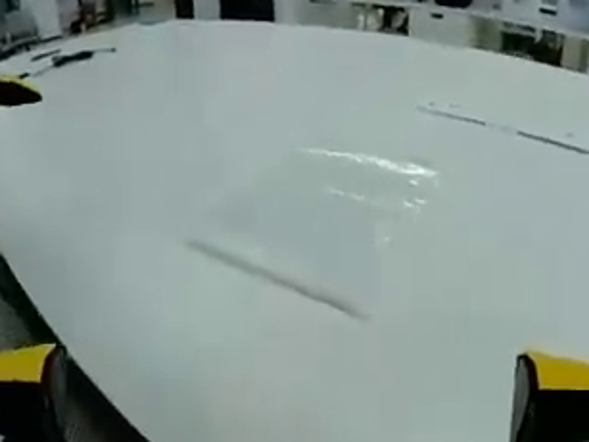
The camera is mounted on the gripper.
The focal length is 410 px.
Give the 3D distance separating the spot at pixel column 273, row 368 and the spot at pixel column 584, row 45. 113.2 in
Between the spot at pixel column 447, row 122 and the spot at pixel column 173, row 250, how far is it? 17.0 in
What distance is the spot at pixel column 584, row 45 from the camera at? 78.4 in
Range to the spot at pixel column 298, row 43? 41.0 in
